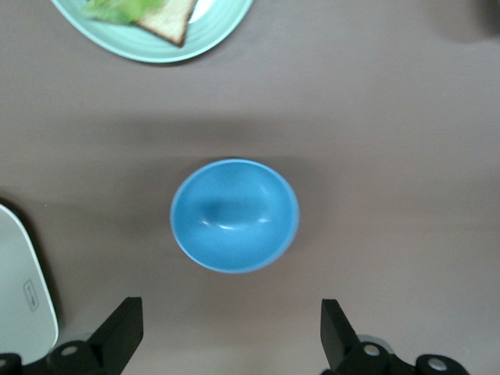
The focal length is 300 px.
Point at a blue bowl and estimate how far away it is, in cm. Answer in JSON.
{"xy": [235, 208], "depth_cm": 36.8}
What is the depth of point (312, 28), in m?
0.316
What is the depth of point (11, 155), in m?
0.328
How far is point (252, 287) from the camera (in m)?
0.425
